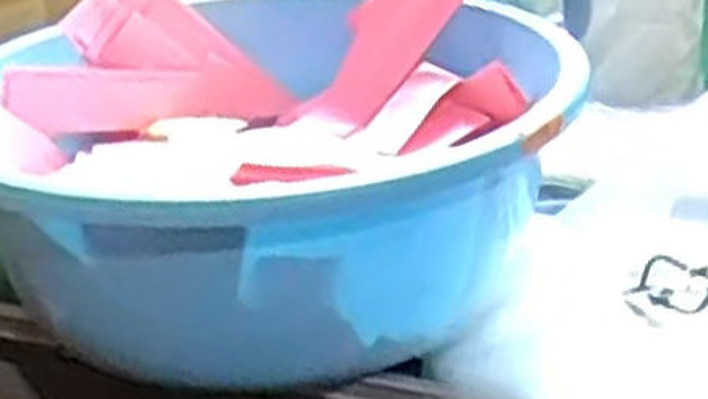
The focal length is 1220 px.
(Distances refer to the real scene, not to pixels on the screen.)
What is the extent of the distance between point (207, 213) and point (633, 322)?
25.2 cm

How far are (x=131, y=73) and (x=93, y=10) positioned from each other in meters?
0.047

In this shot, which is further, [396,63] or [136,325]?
[396,63]

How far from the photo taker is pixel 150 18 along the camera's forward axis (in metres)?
0.814

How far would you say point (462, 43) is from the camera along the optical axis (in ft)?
2.558

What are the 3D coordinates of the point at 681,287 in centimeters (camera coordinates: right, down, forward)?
(18.4, 5.0, 67.2)

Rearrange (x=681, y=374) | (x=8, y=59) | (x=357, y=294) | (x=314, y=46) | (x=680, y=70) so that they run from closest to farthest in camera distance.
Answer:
(x=357, y=294)
(x=681, y=374)
(x=8, y=59)
(x=314, y=46)
(x=680, y=70)

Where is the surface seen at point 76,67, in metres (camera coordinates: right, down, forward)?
(-0.173, -0.083, 0.778)

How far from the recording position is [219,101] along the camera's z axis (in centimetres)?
83.3

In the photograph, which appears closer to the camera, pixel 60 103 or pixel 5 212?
pixel 5 212

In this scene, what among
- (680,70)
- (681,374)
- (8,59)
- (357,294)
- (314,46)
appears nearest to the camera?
(357,294)

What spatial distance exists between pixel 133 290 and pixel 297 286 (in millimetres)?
81

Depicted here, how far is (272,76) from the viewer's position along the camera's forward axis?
0.850m

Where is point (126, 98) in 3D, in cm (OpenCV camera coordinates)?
(-14.6, -6.6, 80.1)

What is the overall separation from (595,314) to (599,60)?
35.6 cm

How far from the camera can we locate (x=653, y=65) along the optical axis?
95.7 centimetres

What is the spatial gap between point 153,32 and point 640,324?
0.376 metres

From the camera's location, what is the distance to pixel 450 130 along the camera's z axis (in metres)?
0.780

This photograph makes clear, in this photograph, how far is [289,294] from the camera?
1.865 feet

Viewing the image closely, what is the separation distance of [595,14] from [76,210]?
485 millimetres

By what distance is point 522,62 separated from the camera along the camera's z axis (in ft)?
2.446

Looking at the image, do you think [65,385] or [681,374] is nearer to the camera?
[681,374]

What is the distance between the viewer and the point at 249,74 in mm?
842
